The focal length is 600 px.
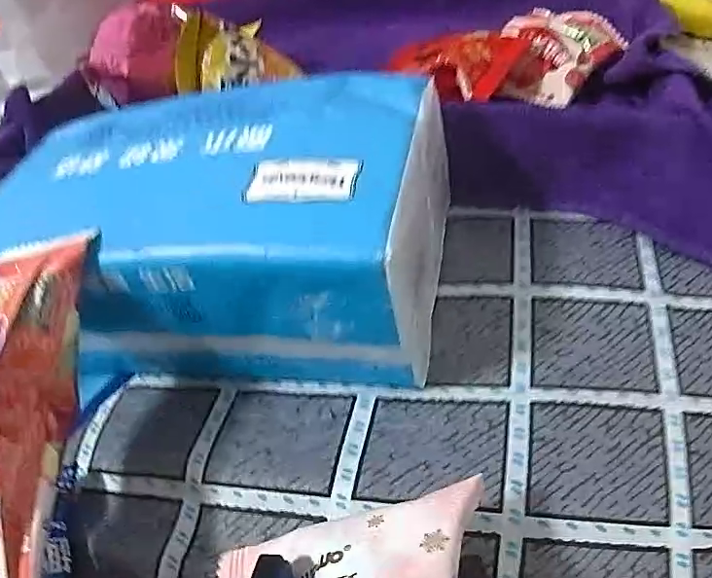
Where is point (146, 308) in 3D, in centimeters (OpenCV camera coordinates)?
(-5.6, 0.4, 15.5)

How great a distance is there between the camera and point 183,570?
13.5 centimetres

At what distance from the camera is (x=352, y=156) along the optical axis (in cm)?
14.7

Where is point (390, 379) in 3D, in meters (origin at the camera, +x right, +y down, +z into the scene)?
(0.009, 0.024, 0.161)

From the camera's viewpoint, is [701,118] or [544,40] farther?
[544,40]

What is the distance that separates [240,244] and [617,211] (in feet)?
0.429

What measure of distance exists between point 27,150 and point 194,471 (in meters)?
0.232

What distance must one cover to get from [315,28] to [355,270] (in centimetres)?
29.2

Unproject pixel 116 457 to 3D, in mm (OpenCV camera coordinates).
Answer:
(-73, 48, 165)

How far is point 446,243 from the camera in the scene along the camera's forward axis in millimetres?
204

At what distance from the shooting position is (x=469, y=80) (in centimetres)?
23.4

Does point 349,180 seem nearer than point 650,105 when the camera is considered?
Yes

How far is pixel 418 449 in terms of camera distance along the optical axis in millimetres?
149

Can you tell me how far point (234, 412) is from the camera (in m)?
0.169

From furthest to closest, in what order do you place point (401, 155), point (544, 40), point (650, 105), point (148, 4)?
point (148, 4) → point (544, 40) → point (650, 105) → point (401, 155)

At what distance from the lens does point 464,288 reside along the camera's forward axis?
7.41 inches

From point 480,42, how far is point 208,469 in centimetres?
20.6

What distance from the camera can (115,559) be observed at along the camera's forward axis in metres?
0.140

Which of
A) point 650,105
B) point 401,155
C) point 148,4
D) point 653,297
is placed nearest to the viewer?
point 401,155

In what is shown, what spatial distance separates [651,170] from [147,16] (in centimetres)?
25.0

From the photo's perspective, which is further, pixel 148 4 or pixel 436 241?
pixel 148 4

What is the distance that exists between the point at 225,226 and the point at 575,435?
0.101 metres

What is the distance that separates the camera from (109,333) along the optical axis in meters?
0.169
